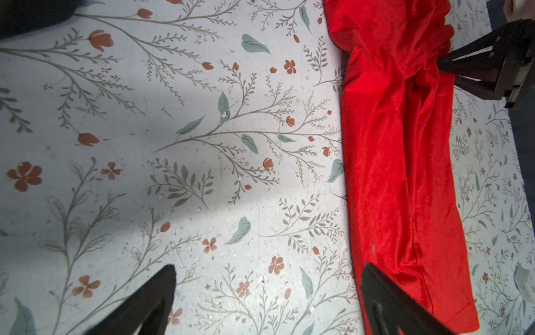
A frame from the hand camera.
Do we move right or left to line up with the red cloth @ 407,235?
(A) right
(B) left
(A) right
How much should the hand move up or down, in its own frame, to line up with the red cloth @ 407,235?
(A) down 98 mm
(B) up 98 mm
(A) down 98 mm
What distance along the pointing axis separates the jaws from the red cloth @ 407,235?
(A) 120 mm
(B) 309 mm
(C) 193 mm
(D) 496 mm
(A) 120 mm
